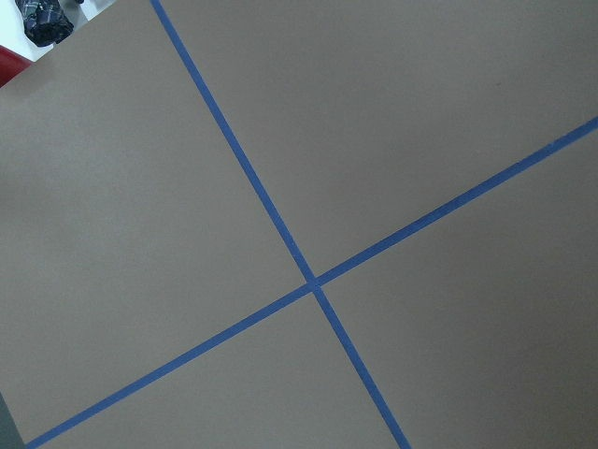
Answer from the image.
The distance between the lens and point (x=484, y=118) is 0.43 m.
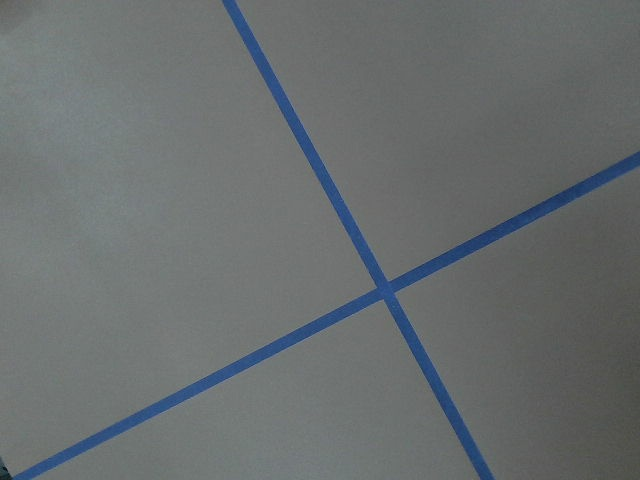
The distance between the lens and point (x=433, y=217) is 0.37 m.
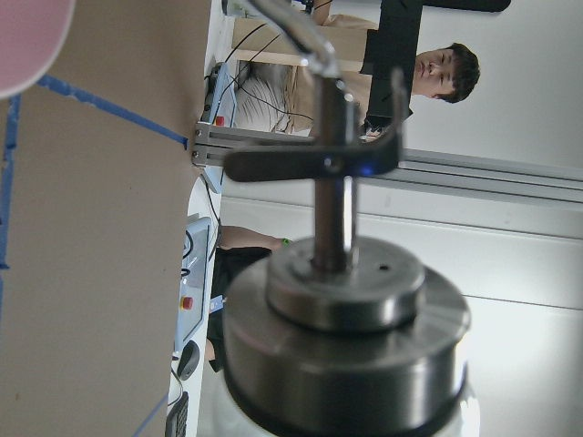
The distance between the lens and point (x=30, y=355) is 0.32 m.
